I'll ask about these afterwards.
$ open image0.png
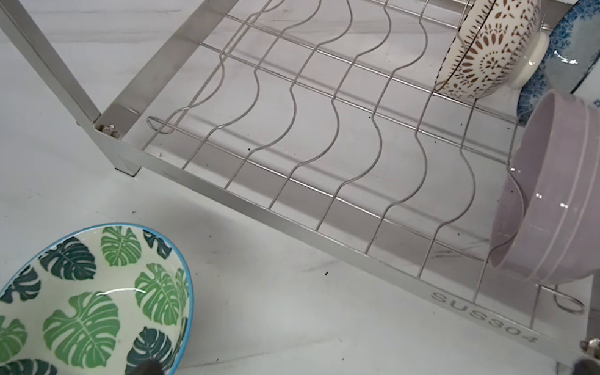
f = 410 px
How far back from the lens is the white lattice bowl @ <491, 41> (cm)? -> 26.7
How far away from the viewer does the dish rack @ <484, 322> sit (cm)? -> 24.5
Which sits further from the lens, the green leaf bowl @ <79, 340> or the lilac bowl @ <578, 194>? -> green leaf bowl
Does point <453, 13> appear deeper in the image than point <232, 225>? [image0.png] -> yes
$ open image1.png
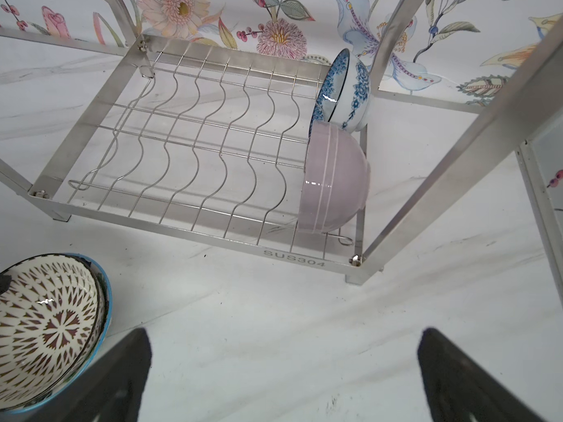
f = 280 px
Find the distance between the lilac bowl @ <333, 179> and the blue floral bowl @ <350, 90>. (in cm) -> 11.7
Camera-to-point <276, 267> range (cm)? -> 34.5
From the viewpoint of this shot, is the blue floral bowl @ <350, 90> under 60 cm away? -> yes
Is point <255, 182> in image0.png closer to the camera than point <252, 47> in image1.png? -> yes
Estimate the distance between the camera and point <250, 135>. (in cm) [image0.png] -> 38.6
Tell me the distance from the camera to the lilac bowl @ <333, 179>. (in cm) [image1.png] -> 24.5
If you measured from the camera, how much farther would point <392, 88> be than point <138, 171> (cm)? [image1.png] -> 11.3
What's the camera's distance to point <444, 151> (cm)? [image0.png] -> 35.4
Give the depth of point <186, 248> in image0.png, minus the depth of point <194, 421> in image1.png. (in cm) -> 6.4
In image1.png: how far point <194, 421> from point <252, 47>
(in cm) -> 52.3
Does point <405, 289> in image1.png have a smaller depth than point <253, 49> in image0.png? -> yes
